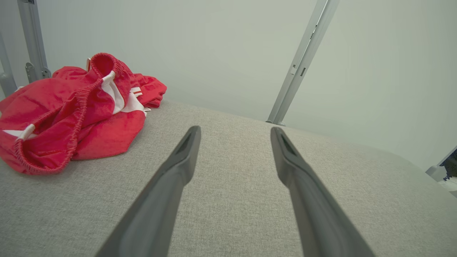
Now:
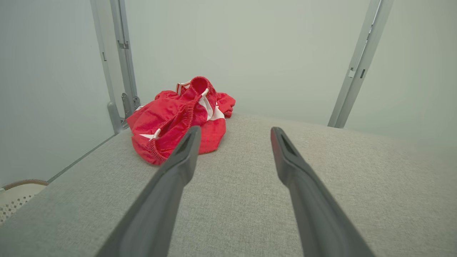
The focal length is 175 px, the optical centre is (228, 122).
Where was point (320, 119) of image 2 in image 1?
[260, 113]
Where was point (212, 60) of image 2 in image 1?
[149, 34]
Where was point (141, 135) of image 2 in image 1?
[6, 131]
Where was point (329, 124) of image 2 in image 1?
[268, 119]
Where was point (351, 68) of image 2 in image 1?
[293, 65]
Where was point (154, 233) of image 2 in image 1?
on the gripper
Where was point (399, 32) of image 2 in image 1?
[338, 36]
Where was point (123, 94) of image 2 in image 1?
[28, 64]
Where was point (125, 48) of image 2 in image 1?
[30, 2]
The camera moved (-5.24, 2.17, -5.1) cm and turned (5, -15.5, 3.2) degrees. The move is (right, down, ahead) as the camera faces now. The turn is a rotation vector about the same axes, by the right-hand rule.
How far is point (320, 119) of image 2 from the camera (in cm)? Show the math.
In image 1: (260, 113)
Lens distortion: small
Without the rotation = (260, 113) rotated by (-5, 15.5, -3.2) degrees = (313, 125)
Disparity in x = 313 - 320 = -7 px, too small to triangulate
Depth ≈ 77.7 cm
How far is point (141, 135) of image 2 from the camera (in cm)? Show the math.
In image 1: (6, 131)
Lens distortion: too large to triangulate
Depth ≈ 30.3 cm
